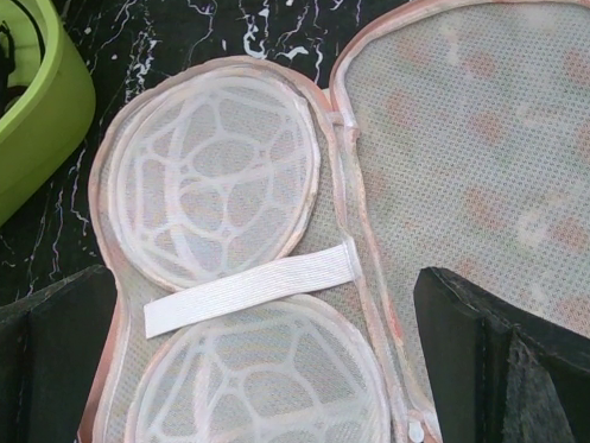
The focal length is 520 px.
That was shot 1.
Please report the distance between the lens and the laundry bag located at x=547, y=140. 29.4 cm.
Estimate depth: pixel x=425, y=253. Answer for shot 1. 29.4 cm.
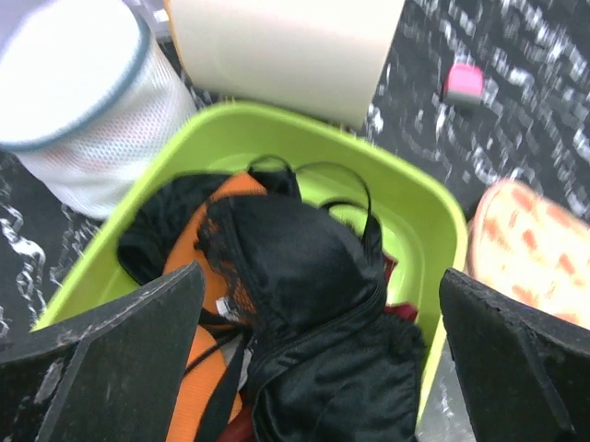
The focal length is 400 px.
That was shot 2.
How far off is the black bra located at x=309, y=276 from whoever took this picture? 26.5 cm.
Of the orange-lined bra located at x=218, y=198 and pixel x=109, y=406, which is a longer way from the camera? The orange-lined bra located at x=218, y=198.
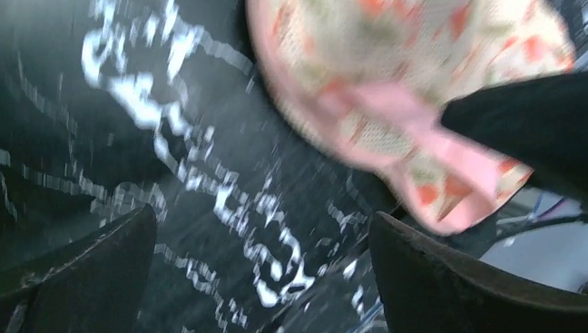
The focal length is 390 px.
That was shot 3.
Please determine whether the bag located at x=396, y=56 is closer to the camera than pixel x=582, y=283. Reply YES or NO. YES.
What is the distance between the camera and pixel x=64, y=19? 15.8 cm.
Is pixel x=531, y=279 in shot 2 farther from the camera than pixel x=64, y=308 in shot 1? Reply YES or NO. YES.
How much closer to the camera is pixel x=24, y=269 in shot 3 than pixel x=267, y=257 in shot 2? 18.4 cm.
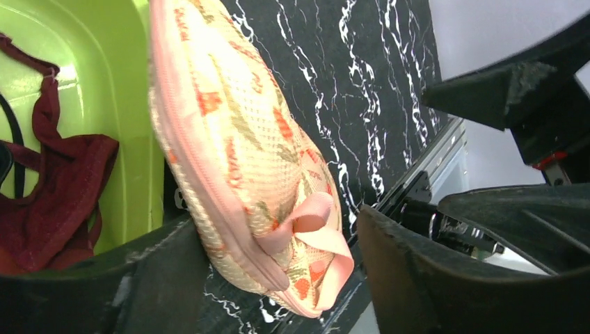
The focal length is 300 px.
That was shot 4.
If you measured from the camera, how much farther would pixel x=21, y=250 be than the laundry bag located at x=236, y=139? 4.1 cm.
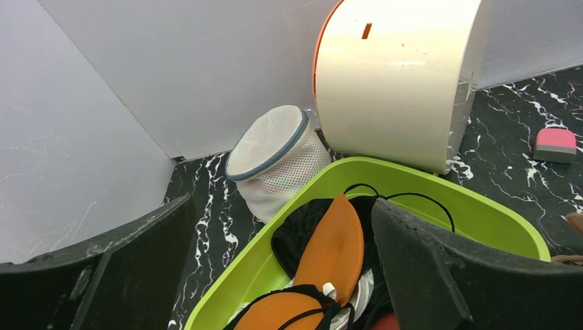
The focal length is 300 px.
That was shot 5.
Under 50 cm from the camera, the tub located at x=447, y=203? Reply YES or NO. YES.
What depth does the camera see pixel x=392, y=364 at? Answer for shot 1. 27.1 cm.
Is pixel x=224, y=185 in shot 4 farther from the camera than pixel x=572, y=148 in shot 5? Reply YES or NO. NO.
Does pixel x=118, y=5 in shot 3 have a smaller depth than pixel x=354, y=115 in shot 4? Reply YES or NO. YES.
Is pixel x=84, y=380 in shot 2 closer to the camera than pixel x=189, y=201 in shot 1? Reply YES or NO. YES.
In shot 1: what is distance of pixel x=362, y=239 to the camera 30.3 cm.
